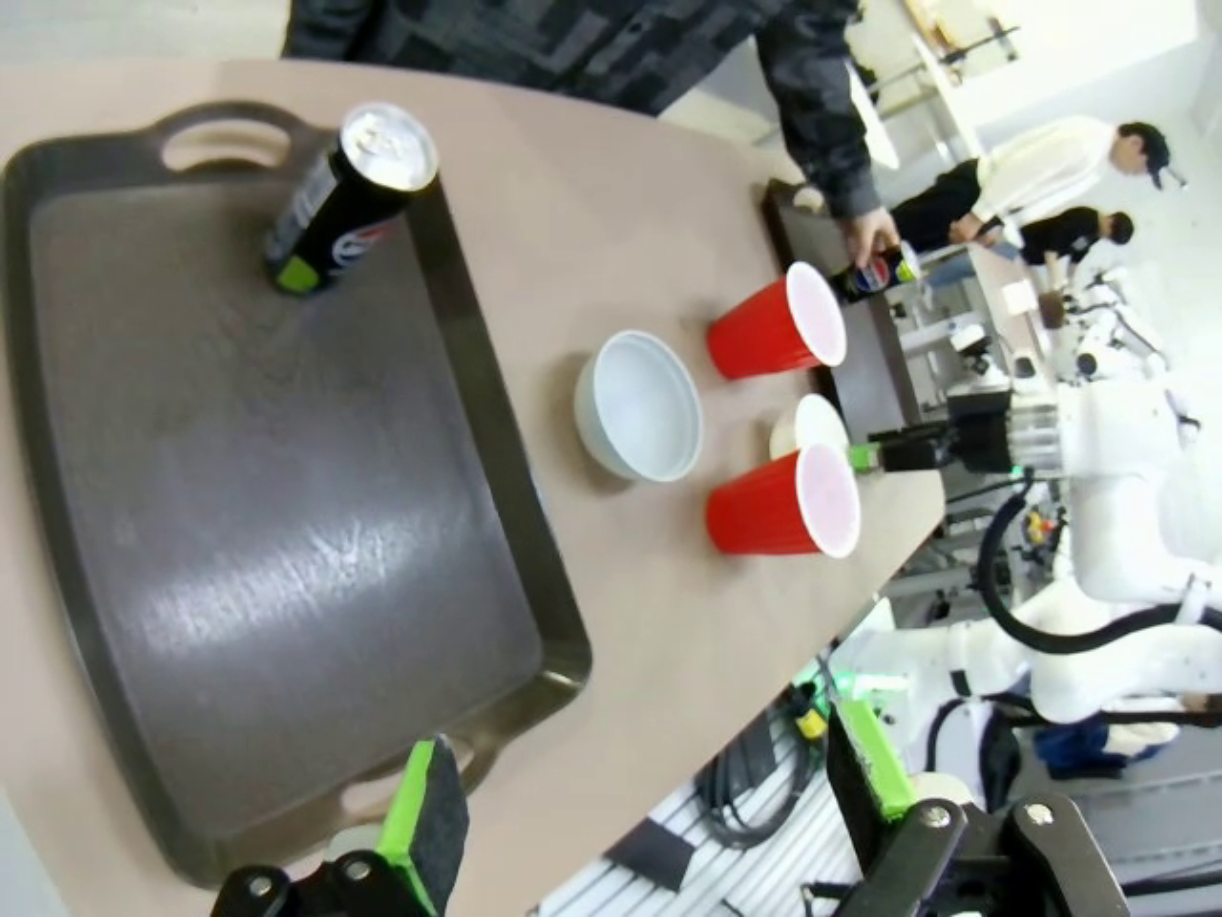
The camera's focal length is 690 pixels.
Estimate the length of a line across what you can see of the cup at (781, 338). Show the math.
Real size ≈ 8.0 cm
Edges: (751, 297), (803, 368)
Apparent size = √((803 − 751)² + (368 − 297)²) = 88 px
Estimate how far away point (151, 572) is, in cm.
29.7
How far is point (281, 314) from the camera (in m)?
0.376
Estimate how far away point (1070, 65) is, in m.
3.557
